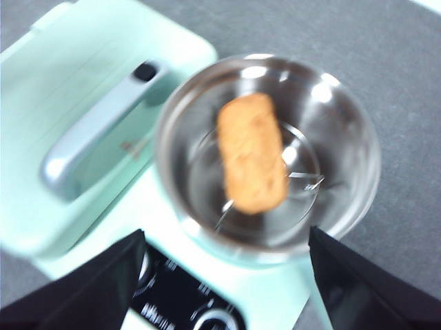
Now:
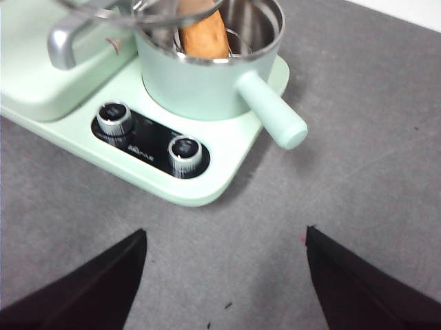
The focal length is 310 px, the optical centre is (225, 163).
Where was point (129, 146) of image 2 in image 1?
[146, 306]
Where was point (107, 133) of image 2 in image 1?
hidden
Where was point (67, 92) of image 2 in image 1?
[68, 232]
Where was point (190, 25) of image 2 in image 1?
[236, 164]
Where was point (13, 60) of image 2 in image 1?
[2, 179]
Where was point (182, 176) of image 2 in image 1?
out of view
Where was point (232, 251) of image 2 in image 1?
out of view
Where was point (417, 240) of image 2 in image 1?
out of view
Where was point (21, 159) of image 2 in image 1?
[24, 273]
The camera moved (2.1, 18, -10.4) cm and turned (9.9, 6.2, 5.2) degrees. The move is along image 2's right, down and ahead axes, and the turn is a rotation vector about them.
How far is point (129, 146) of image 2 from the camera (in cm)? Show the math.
In image 1: (146, 306)
Lens distortion: small
Corrected for the turn = (146, 306) rotated by (-9.9, -6.2, -5.2) degrees = (116, 394)
Shift in y = 394 - 146 = 248 px
Pixels from centre = 394 - 163 = 231 px
Depth = (focal length × move down - pixels from centre × move ahead) / shift = (310 × 18 - 231 × (-10.4)) / 248 = (5580 - (-2402.4)) / 248 = 7982.4 / 248 = 32.2 cm
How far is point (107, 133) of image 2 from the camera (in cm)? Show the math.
In image 1: hidden, so can't triangulate
Estimated depth ≈ 32.0 cm
